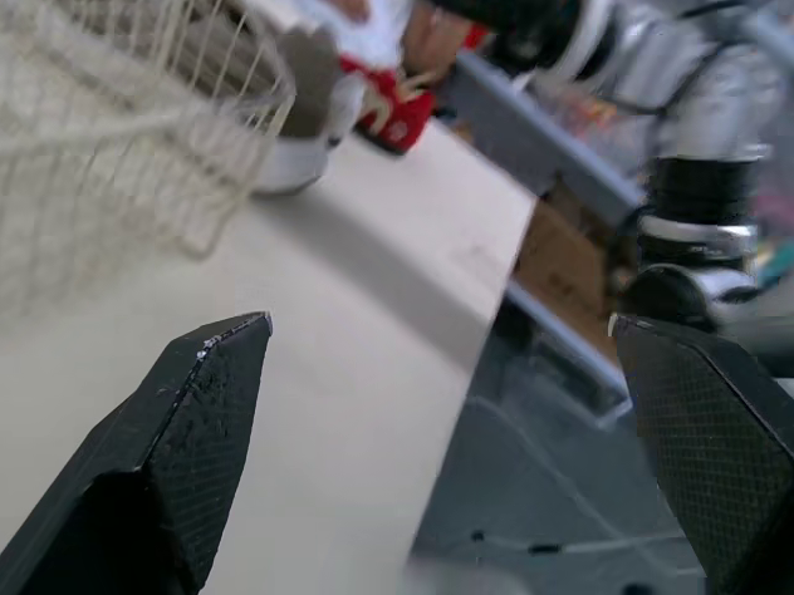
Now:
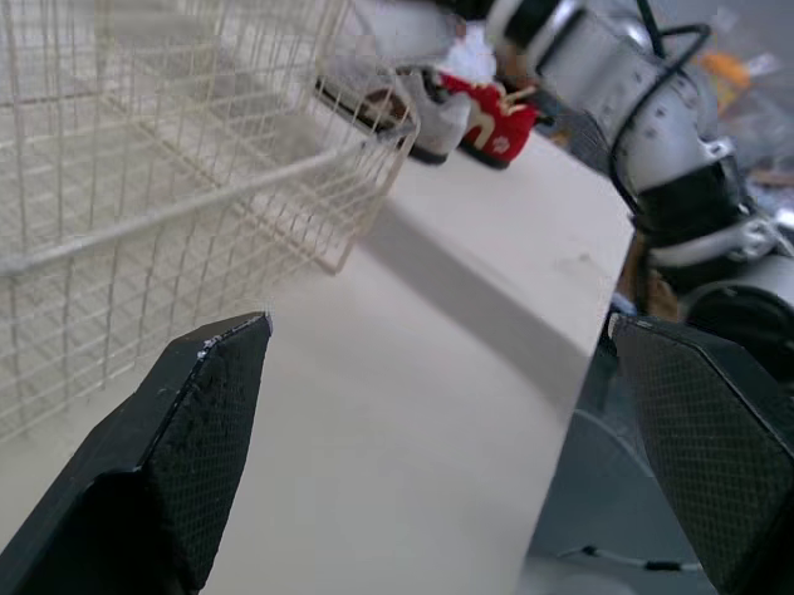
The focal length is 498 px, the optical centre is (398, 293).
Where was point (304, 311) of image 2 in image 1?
[159, 301]
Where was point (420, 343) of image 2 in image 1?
[298, 337]
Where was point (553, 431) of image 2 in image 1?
[439, 429]
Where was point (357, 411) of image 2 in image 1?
hidden
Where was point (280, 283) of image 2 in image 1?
[131, 267]
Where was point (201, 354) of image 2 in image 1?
on the gripper
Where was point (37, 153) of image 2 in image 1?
out of view
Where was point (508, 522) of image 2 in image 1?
[386, 532]
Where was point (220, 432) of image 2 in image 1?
on the gripper
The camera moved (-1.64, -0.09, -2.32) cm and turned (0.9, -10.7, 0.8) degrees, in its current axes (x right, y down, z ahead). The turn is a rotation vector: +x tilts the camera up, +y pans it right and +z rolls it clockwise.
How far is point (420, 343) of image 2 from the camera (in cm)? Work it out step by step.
Same point in image 1: (298, 337)
Lens distortion: small
Without the rotation = (298, 337) rotated by (-0.9, 10.7, -0.8) degrees = (393, 345)
Disparity in x = 393 - 420 = -27 px
Pixels from centre = 393 - 398 = -5 px
Depth = (focal length * move right - pixels from centre * move ahead) / disparity = (498 * (-1.64) - (-5) * (-2.32)) / (-27) = (-816.72 - 11.6) / (-27) = -828.32 / (-27) = 30.7 cm
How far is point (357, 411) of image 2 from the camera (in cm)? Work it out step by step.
Same point in image 1: hidden, so can't triangulate
Depth by eye ~ 24.8 cm
